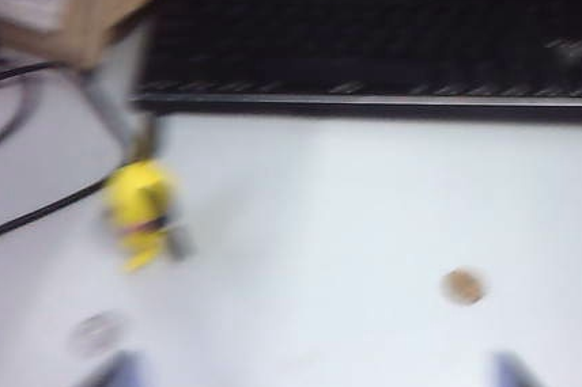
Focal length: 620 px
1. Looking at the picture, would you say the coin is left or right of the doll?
right
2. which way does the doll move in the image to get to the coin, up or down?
down
